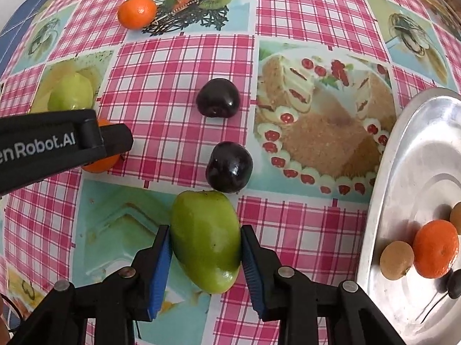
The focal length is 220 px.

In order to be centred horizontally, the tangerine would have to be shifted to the right.
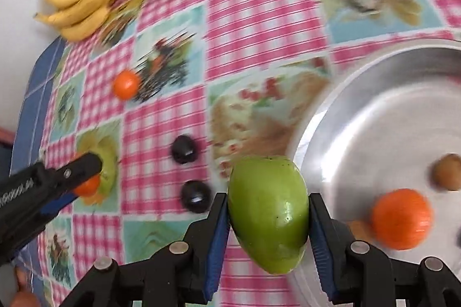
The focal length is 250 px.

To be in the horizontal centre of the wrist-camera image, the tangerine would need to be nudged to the left.
